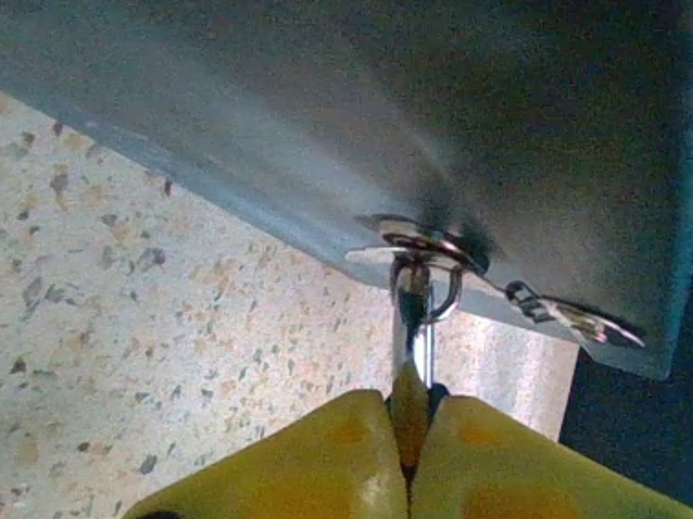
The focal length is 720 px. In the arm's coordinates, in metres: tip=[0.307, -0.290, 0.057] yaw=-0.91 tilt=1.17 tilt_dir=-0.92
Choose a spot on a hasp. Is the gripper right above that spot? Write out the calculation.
Hasp: at (428, 250)
Going straight down, the gripper lands at: (136, 344)
Gap right in the picture ~ 0.012 m
Gap up in the picture ~ 0.021 m
Picture right, in the arm's axes = (cos(yaw), sin(yaw)) = (cos(-0.91), sin(-0.91)) = (0.614, -0.790)
Picture up, in the arm's axes = (-sin(yaw), cos(yaw)) = (0.790, 0.614)
Move = gap right * picture right + gap up * picture up = 0.012 * (0.614, -0.790) + 0.021 * (0.790, 0.614) = (0.024, 0.003) m
New position = tip + move = (0.307, -0.290) + (0.024, 0.003) = (0.331, -0.287) m
Distance to move = sqrt(0.024**2 + 0.003**2) = 0.024 m
Lined up (within 0.02 m)? 0.024 >= 0.02, so no
